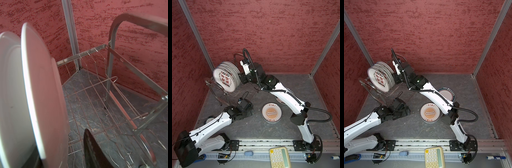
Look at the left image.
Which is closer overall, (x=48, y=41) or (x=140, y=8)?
(x=140, y=8)

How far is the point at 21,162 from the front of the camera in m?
0.056

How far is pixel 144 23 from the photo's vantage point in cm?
16.1

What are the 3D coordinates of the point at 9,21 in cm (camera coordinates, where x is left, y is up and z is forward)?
(28.2, 22.4, 30.8)

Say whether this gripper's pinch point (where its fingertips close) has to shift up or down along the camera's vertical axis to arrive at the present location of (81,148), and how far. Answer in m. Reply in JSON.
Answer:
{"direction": "down", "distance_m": 0.209}

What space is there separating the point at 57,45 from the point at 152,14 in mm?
413

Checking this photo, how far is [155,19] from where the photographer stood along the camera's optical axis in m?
0.151

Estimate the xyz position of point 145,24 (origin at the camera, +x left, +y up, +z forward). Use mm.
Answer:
(-89, 84, 161)

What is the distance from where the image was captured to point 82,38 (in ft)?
1.863

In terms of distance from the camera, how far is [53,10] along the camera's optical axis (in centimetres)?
43.4

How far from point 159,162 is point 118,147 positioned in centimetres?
12.3

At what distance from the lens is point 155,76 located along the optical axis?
464 millimetres

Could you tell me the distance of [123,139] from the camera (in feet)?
1.419

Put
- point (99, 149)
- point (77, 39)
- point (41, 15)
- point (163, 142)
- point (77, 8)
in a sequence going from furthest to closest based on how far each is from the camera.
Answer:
point (77, 39), point (77, 8), point (163, 142), point (41, 15), point (99, 149)

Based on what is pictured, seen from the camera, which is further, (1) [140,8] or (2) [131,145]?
(2) [131,145]

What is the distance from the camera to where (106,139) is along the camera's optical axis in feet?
1.421

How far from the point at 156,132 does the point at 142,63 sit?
0.267m

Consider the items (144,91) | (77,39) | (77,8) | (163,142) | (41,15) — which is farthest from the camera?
(77,39)

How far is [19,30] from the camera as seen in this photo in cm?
34.2

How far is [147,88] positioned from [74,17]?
19.92 inches

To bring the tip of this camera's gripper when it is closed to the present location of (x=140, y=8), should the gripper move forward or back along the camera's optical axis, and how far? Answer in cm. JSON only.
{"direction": "forward", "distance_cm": 24.6}

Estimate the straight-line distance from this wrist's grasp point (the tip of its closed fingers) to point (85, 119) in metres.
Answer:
0.415

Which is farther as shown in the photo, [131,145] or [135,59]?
[135,59]

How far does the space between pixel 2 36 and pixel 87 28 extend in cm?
49.7

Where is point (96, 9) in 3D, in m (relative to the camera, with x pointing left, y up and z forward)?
(-0.051, 0.298, 0.416)

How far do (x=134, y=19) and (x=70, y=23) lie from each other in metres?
0.439

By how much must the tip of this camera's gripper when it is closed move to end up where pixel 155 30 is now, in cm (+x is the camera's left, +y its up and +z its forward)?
(-11.7, 11.8, 6.0)
